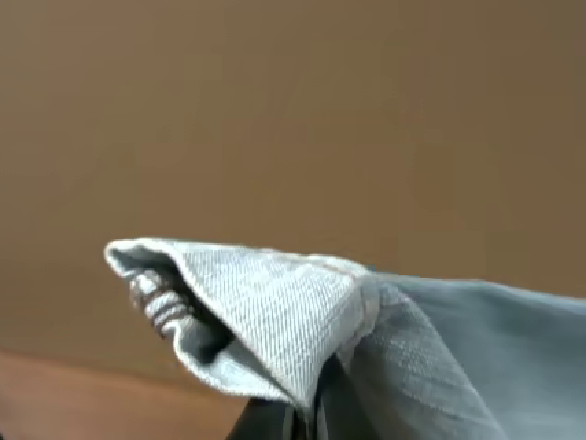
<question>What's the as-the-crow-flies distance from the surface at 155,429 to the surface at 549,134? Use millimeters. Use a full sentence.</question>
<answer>Measured point to point, the surface at 155,429 and the surface at 549,134 are 560 mm apart.</answer>
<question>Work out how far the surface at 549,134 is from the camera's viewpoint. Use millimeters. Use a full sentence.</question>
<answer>In this image, the depth of the surface at 549,134 is roughly 389 mm.</answer>
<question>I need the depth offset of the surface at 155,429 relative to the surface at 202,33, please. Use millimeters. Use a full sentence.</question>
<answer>The surface at 155,429 is more remote from the camera than the surface at 202,33 by 199 mm.</answer>
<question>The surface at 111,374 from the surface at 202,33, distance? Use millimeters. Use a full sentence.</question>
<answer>The direct distance between the surface at 111,374 and the surface at 202,33 works out to 477 mm.</answer>
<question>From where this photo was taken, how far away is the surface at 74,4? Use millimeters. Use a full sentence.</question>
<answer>The surface at 74,4 has a depth from the camera of 368 mm.</answer>
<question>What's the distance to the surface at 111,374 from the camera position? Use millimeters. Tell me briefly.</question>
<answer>The depth of the surface at 111,374 is 622 mm.</answer>
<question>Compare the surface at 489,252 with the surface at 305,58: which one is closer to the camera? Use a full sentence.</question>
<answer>From the camera's viewpoint, the closer of the surface at 489,252 and the surface at 305,58 is the surface at 305,58.</answer>
